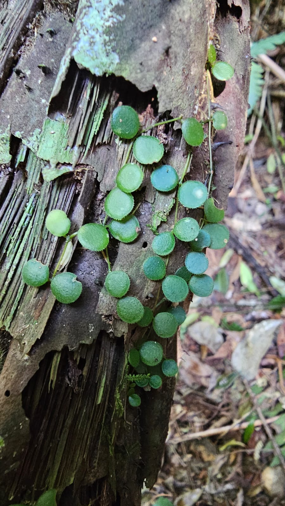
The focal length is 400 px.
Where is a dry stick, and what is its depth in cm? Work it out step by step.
Pixel: (254, 138)
Endpoints: (235, 196), (269, 71)
Span in the image = √((269 − 235)² + (196 − 71)²) = 130 px
Real span ≈ 12.9 cm
Distance = focal length × real span / span in the image = 400 × 12.9 / 130 = 39.7 cm
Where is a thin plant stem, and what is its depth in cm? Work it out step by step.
Pixel: (209, 132)
Endpoints: (207, 70), (208, 197)
Span in the image = √((208 − 207)² + (197 − 70)²) = 127 px
Real span ≈ 5.0 cm
Distance = focal length × real span / span in the image = 400 × 5.0 / 127 = 15.7 cm
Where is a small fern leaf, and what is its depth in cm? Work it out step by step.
Pixel: (255, 85)
Endpoints: (248, 115), (257, 64)
Span in the image = √((257 − 248)² + (115 − 64)²) = 52 px
Real span ≈ 4.6 cm
Distance = focal length × real span / span in the image = 400 × 4.6 / 52 = 35.4 cm
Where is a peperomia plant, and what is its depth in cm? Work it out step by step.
Pixel: (161, 243)
Endpoints: (130, 403), (212, 46)
Span in the image = √((212 − 130)² + (403 − 46)²) = 366 px
Real span ≈ 13.7 cm
Distance = focal length × real span / span in the image = 400 × 13.7 / 366 = 15.0 cm
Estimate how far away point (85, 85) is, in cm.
14.9
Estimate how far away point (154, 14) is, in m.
0.144
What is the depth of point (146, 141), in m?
0.147
